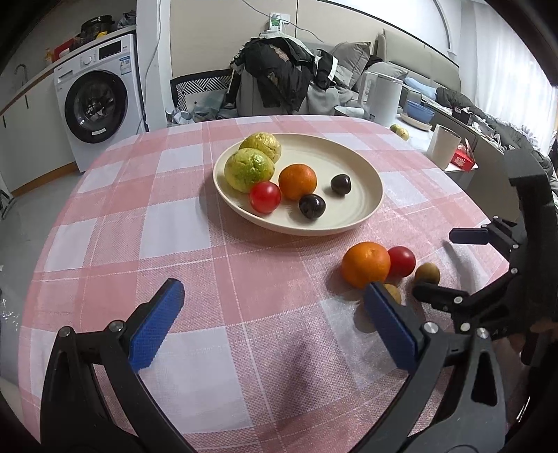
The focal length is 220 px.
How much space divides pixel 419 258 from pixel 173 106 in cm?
180.7

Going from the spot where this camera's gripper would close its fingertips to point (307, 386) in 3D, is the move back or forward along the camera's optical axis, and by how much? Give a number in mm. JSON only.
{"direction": "back", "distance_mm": 23}

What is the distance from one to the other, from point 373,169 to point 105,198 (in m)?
0.363

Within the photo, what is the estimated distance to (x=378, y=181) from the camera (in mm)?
235

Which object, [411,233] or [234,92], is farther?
[234,92]

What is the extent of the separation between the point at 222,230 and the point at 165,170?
15.3cm

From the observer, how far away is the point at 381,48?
4.666 ft

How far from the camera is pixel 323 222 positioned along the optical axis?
0.212 metres

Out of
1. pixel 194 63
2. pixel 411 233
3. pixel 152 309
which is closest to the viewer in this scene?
pixel 152 309

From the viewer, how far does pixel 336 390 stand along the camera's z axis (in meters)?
0.105

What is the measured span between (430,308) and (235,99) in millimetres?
1617

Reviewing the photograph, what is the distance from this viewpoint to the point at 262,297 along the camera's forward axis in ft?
0.513

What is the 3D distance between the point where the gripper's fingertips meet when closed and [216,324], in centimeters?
5.9

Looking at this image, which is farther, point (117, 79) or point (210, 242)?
point (117, 79)

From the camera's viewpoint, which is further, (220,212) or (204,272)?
(220,212)

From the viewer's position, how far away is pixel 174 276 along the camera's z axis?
163mm

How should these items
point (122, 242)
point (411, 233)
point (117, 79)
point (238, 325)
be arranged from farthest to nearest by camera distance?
point (117, 79), point (411, 233), point (122, 242), point (238, 325)

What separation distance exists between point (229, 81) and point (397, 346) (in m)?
1.900

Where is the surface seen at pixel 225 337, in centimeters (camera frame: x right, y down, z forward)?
(-3.3, 8.3, 13.1)

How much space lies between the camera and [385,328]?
0.080m

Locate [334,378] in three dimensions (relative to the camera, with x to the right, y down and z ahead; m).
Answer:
(0.042, 0.108, 0.111)

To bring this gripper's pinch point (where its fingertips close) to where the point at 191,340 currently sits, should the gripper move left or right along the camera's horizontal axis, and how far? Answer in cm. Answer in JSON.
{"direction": "left", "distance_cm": 5.7}

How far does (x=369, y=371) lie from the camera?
4.42 inches

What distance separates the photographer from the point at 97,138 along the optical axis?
0.922m

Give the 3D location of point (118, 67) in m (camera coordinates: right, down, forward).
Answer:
(-0.872, -0.855, 0.735)

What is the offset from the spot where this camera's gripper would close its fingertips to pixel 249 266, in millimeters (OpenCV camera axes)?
(-19, 5, 46)

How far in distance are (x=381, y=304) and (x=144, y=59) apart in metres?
1.433
